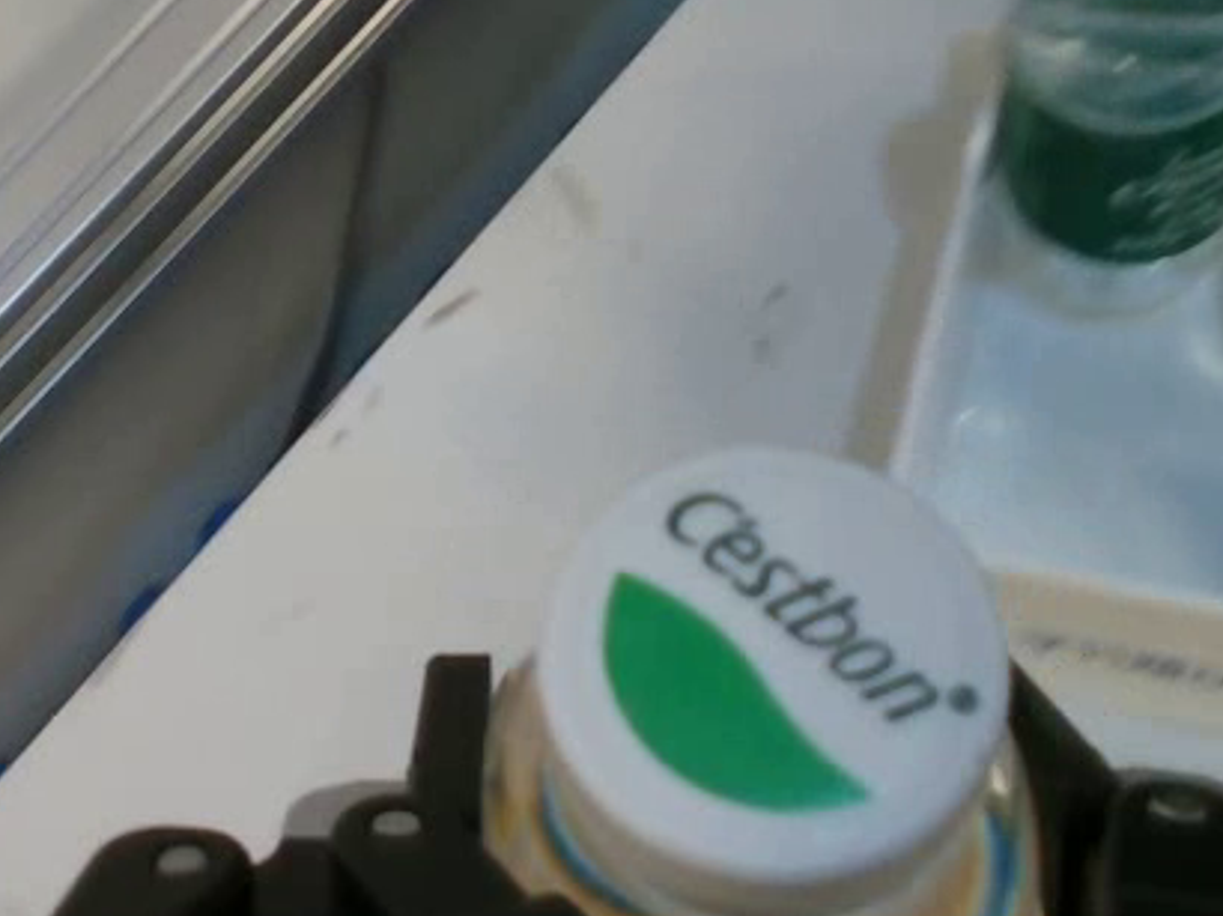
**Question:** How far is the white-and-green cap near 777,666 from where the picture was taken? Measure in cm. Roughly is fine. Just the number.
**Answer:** 14

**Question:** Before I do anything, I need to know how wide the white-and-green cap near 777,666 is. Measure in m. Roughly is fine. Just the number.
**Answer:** 0.04

